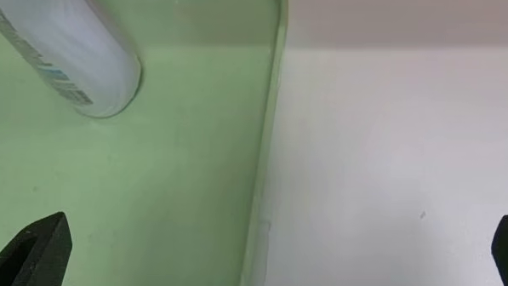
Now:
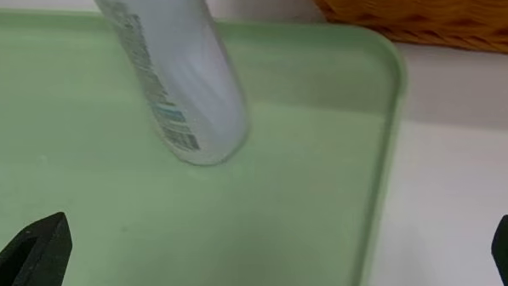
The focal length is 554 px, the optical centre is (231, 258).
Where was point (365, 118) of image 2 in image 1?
[253, 51]
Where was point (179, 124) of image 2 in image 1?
[64, 82]
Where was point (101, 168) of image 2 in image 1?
[8, 131]
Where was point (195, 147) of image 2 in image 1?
[88, 101]
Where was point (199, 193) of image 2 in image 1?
[101, 145]
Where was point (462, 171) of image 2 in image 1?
[347, 94]
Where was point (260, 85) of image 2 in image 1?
[151, 27]
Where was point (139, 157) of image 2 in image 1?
[42, 116]
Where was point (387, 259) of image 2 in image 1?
[280, 189]
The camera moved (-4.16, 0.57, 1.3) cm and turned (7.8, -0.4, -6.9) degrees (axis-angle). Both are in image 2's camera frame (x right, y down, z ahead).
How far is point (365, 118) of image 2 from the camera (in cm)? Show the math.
Same point in image 1: (253, 51)
Lens distortion: small
Corrected for the turn = (253, 51) rotated by (-7.8, 0.4, 6.9) degrees = (275, 137)
Disparity in x = 275 - 365 = -90 px
Pixels from centre = 275 - 231 = 44 px
Depth = (focal length * move right - pixels from centre * move ahead) / disparity = (554 * (-4.16) - 44 * 1.3) / (-90) = (-2304.64 - 57.2) / (-90) = -2361.84 / (-90) = 26.2 cm
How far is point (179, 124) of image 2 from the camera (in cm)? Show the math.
Same point in image 1: (64, 82)
Lens distortion: small
Corrected for the turn = (64, 82) rotated by (-7.8, 0.4, 6.9) degrees = (91, 145)
Disparity in x = 91 - 179 = -88 px
Pixels from centre = 91 - 231 = -140 px
Depth = (focal length * move right - pixels from centre * move ahead) / disparity = (554 * (-4.16) - (-140) * 1.3) / (-88) = (-2304.64 - (-182)) / (-88) = -2122.64 / (-88) = 24.1 cm
